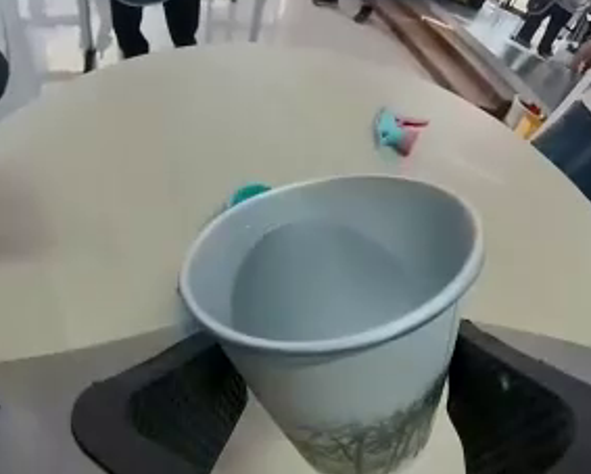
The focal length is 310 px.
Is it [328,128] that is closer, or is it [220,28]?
[328,128]

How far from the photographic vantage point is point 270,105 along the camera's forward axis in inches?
14.50

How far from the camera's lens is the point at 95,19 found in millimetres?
1642

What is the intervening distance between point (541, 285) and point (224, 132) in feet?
1.359

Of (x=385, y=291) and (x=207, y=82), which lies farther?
(x=207, y=82)

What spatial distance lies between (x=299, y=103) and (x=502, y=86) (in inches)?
102.64

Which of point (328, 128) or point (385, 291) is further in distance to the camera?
point (328, 128)

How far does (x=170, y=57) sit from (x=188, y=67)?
35 mm

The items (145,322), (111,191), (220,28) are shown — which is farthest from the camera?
(220,28)

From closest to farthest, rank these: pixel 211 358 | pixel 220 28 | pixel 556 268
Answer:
pixel 211 358 → pixel 556 268 → pixel 220 28

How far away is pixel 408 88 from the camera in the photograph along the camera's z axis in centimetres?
48.0

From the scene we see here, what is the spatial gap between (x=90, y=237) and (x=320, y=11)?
3.037 metres

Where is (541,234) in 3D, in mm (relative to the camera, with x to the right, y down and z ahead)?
(342, 11, 367)

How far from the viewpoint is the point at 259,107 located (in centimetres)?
36.1

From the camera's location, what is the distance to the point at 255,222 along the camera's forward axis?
0.322 ft

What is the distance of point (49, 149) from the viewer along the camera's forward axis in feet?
0.860

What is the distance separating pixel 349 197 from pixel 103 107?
0.329 meters

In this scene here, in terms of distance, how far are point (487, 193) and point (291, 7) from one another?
2783 millimetres

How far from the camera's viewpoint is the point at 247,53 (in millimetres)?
417

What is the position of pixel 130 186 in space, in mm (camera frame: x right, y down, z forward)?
(-148, -40, 269)

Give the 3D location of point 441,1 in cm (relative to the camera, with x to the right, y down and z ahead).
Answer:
(181.2, -295.8, 300.9)

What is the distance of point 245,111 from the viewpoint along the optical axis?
1.154ft

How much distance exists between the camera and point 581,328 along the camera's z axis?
0.300 metres
